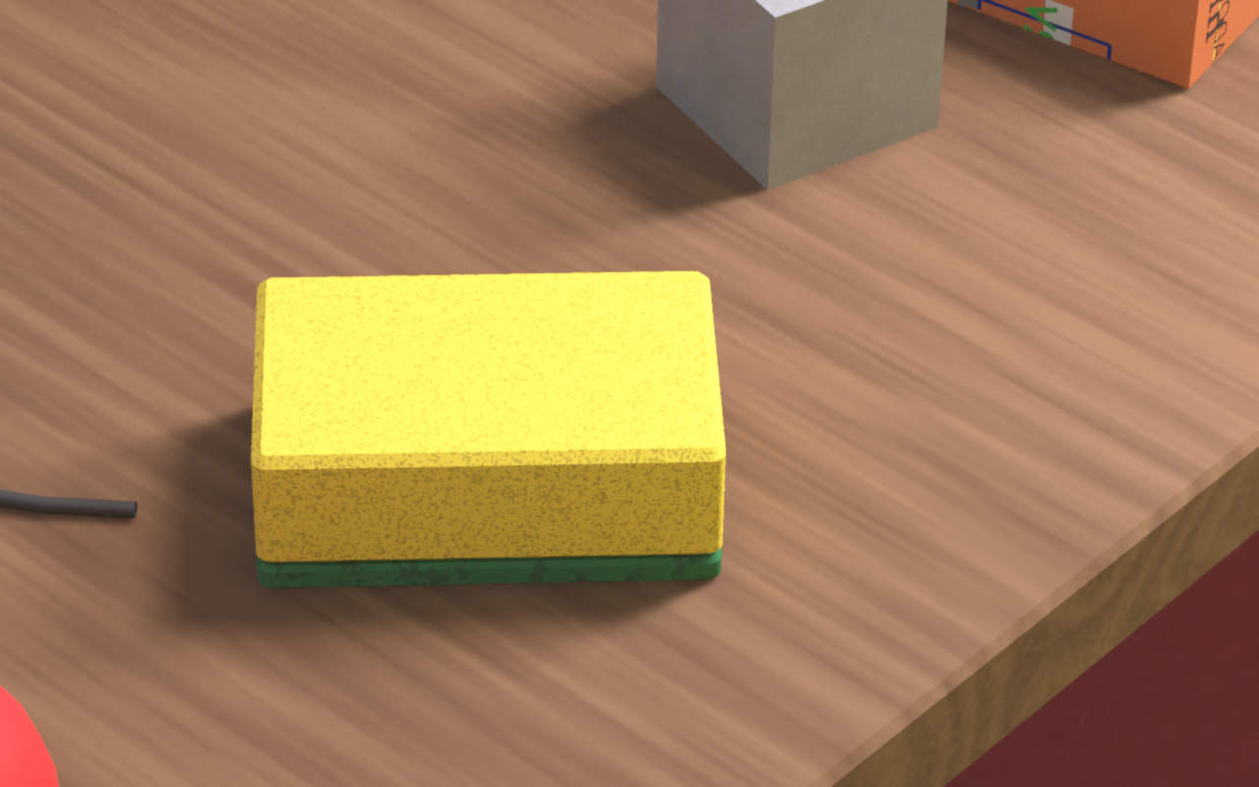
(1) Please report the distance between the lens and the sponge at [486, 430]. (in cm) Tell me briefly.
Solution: Estimated at 84.8 centimetres.
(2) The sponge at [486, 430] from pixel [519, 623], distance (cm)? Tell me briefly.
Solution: About 3.9 centimetres.
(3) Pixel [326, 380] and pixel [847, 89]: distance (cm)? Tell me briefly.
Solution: Roughly 16.3 centimetres in a straight line.
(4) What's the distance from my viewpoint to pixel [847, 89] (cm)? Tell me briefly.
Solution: Estimated at 96.2 centimetres.
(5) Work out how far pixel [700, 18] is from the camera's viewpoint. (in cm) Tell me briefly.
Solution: Maybe 96.7 centimetres.
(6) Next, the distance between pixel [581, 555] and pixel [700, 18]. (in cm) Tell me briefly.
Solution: About 16.0 centimetres.
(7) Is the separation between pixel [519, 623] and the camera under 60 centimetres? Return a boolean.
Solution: false
